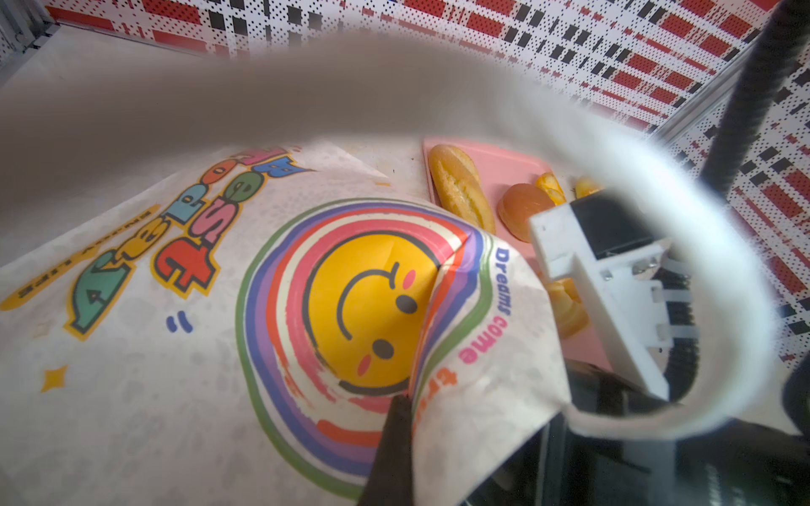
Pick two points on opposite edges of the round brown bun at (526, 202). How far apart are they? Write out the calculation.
Physical span ~ 7.7 cm
Edges: (508, 229), (537, 187)
Span in pixels = sqrt((537 - 508)**2 + (229 - 187)**2) = 51 px
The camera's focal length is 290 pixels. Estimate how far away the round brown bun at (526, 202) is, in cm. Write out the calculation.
Distance from the camera = focal length * physical span / span in pixels = 290 * 7.7 / 51 = 43.8 cm
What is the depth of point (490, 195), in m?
0.463
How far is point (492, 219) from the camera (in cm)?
36.3
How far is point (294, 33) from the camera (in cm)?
45.8
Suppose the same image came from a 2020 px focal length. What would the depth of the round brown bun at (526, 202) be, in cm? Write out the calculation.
Distance from the camera = focal length * physical span / span in pixels = 2020 * 7.7 / 51 = 305.0 cm
